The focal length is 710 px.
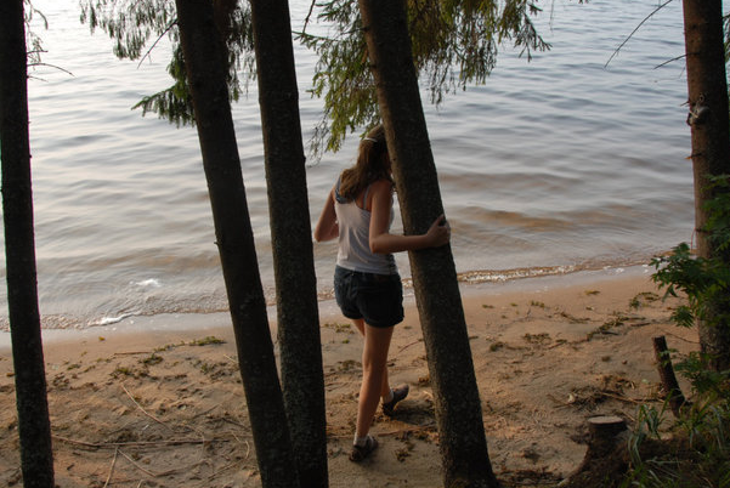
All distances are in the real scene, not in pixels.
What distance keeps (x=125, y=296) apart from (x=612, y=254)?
22.8 ft

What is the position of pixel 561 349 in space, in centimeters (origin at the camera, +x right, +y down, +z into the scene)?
(182, 97, 660)

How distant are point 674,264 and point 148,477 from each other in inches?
138

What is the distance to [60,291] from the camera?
9559 mm

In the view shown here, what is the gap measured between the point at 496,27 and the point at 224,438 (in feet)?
14.3

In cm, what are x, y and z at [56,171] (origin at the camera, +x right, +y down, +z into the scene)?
(-674, -158, 1531)

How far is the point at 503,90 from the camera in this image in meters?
22.5

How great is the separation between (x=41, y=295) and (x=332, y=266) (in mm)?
4009

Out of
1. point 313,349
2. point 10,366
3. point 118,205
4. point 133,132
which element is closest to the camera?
point 313,349

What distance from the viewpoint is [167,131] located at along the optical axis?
18.7 m

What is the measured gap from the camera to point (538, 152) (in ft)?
52.3

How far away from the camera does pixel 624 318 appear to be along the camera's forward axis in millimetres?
7298

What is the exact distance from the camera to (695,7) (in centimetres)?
492

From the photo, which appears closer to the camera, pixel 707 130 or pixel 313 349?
pixel 313 349

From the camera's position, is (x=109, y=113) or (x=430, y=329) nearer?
(x=430, y=329)

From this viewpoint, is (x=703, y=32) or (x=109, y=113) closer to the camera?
(x=703, y=32)

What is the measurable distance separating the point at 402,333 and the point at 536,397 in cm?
200

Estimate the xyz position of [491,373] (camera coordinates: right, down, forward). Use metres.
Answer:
(1.10, 1.12, 6.16)

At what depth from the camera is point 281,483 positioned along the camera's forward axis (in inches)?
135

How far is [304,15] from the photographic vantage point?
3051cm

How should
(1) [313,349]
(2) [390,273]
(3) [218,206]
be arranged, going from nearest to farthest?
(3) [218,206], (1) [313,349], (2) [390,273]

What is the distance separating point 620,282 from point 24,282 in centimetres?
752

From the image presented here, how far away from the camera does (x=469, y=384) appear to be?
12.8ft
